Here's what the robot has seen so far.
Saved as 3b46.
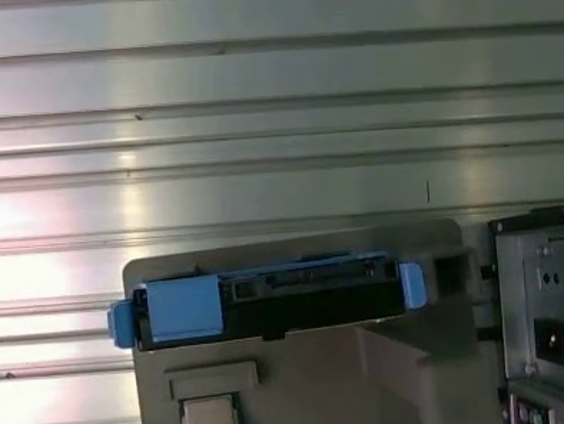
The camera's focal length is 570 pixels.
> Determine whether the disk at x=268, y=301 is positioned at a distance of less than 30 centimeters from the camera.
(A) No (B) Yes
B
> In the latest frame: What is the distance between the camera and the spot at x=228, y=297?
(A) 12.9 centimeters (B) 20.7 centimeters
B
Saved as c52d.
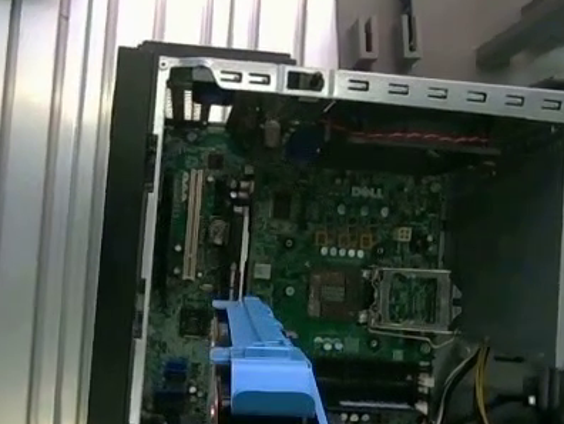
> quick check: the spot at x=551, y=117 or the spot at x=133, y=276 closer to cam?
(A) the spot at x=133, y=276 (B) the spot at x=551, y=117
A
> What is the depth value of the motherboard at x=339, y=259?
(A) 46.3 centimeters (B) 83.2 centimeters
A
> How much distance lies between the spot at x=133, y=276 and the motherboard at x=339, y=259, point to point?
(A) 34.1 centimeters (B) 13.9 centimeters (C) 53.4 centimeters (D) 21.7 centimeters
D
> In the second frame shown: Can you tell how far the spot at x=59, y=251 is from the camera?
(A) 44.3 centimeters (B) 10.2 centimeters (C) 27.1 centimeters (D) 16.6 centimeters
A
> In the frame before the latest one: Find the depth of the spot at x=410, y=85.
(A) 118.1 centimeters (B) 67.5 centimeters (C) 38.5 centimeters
C
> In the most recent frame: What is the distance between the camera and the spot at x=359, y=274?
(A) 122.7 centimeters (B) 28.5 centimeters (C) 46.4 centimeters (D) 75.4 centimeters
C
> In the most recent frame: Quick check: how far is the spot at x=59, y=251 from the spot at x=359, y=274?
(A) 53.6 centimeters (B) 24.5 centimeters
B
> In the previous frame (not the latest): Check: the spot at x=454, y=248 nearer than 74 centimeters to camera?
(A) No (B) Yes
B
